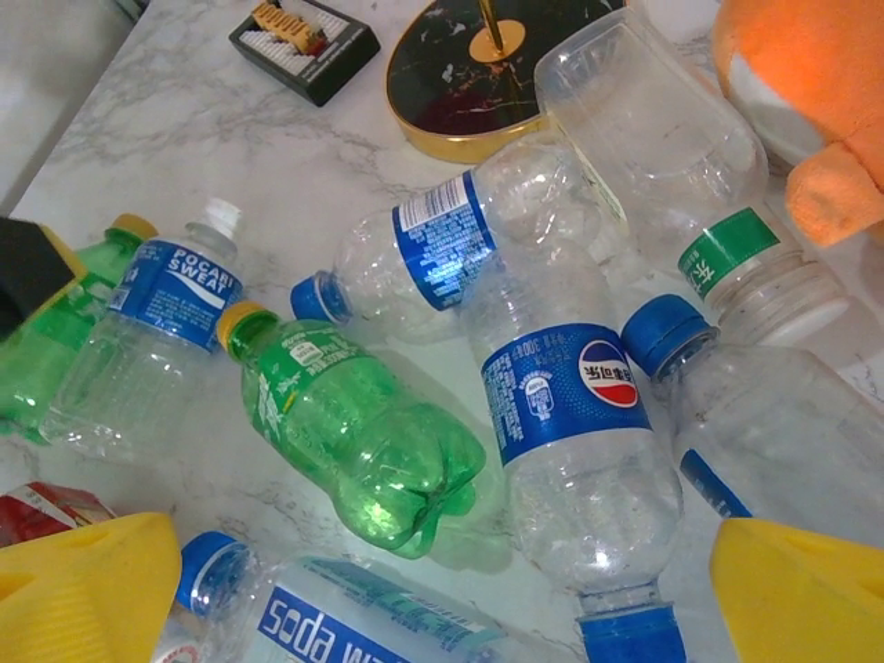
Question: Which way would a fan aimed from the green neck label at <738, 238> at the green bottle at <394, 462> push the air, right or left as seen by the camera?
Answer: left

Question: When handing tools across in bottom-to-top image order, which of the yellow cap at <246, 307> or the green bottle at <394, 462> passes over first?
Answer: the green bottle

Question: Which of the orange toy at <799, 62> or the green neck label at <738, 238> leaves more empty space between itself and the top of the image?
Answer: the green neck label

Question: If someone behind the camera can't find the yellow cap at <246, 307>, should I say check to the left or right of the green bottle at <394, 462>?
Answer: left

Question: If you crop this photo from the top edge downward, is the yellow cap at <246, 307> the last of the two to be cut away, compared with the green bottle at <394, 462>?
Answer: no

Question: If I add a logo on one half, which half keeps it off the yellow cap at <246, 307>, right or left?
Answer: right

